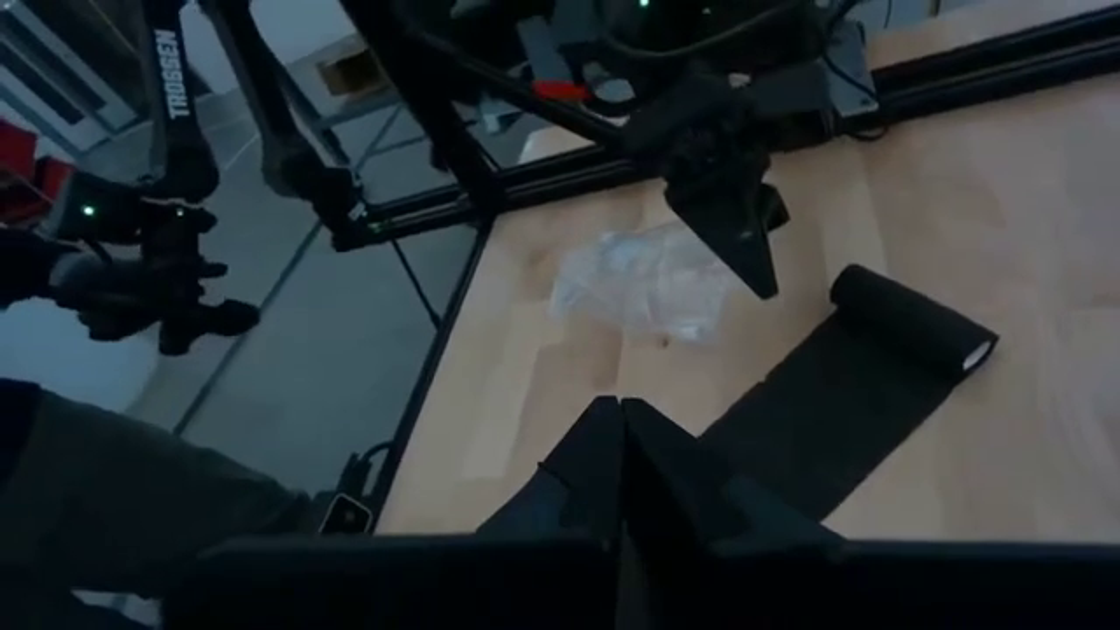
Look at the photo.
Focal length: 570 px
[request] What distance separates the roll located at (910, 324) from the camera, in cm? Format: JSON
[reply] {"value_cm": 37.6}
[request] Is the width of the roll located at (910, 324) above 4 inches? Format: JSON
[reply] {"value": false}
